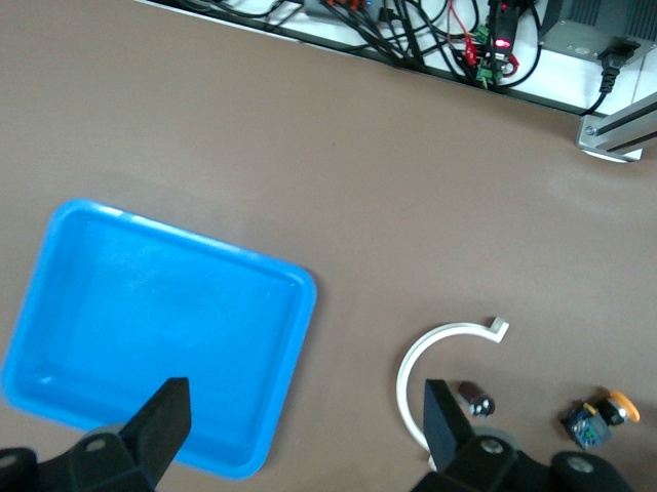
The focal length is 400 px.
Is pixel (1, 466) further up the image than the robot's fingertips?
no
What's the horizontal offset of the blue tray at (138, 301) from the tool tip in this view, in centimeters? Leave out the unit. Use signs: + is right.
-23.5
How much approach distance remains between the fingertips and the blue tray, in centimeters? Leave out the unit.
33.5
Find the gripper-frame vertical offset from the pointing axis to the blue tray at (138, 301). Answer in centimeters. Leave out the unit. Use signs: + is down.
3.2
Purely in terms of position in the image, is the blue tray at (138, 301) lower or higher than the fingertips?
higher
